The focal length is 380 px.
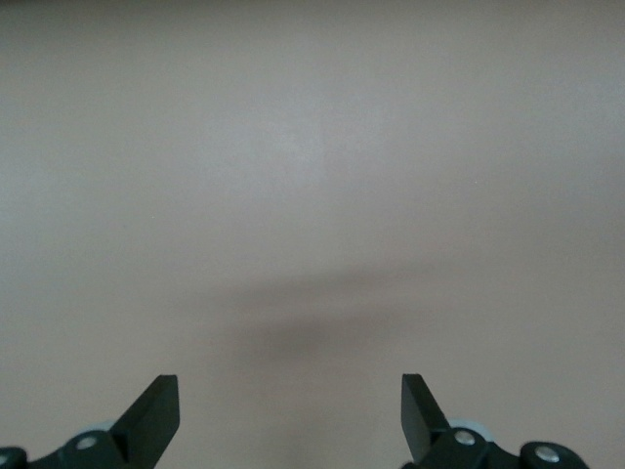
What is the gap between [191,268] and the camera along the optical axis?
58.1 centimetres

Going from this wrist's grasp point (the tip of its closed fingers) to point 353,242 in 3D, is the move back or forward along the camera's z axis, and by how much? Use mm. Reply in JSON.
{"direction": "forward", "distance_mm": 419}

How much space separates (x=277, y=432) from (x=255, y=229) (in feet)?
1.088

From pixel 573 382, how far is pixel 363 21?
65.1cm

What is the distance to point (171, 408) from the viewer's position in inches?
5.72

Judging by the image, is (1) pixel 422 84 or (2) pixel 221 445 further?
(2) pixel 221 445

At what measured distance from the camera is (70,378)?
597mm

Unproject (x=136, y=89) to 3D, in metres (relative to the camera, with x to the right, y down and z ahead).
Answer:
(-0.260, -0.217, 0.545)

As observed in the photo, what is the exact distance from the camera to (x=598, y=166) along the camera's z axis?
1.863ft

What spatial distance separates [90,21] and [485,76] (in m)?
0.573

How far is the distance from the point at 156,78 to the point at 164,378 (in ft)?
1.687

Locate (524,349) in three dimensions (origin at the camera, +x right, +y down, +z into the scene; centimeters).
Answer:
(33.6, 17.7, 60.3)

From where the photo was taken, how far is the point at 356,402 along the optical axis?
23.95 inches

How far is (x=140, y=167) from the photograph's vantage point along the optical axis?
0.560 m

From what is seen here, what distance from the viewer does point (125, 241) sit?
1.881ft

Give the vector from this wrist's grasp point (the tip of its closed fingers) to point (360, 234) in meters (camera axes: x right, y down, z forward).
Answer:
(0.080, -0.068, 0.418)

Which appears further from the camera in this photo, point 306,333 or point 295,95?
point 306,333

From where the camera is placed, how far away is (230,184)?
1.861 feet

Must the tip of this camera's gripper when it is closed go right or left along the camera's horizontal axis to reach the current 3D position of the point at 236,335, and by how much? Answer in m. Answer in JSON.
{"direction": "left", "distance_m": 0.113}

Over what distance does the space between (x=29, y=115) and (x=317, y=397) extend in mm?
607

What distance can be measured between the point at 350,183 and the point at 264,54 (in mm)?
223

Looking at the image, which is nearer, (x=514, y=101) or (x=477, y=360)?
(x=514, y=101)

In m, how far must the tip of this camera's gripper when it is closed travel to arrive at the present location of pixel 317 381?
0.472

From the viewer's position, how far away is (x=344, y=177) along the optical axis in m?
0.569

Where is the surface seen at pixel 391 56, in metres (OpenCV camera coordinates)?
(0.109, -0.264, 0.544)
